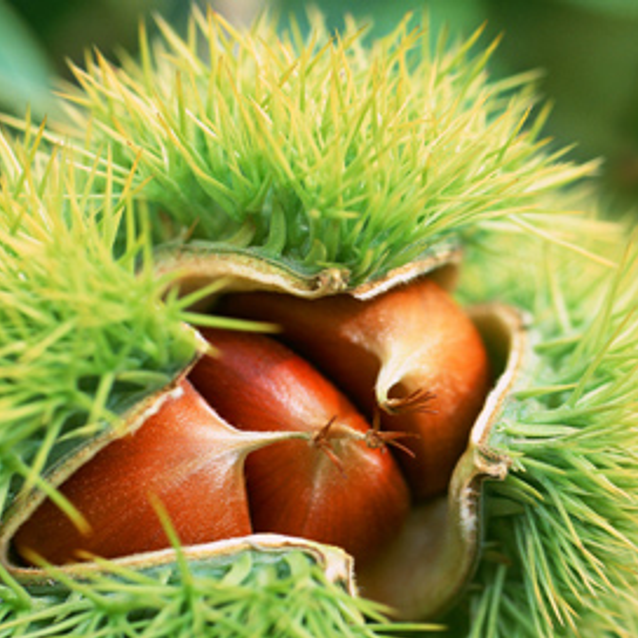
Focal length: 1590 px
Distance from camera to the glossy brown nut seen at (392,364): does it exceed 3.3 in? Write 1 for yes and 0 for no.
1
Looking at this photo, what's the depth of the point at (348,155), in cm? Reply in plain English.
The point at (348,155) has a depth from the camera of 12.6 cm.
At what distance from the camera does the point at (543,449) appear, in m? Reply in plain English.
The point at (543,449) has a depth from the camera of 0.128 m.
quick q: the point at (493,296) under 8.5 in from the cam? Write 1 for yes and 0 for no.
1
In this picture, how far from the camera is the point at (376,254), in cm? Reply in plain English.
The distance between the lens and the point at (376,254) is 12.7 cm.
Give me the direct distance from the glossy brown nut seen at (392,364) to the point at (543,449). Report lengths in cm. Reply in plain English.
Taking depth into account, the glossy brown nut seen at (392,364) and the point at (543,449) are 1.4 cm apart.
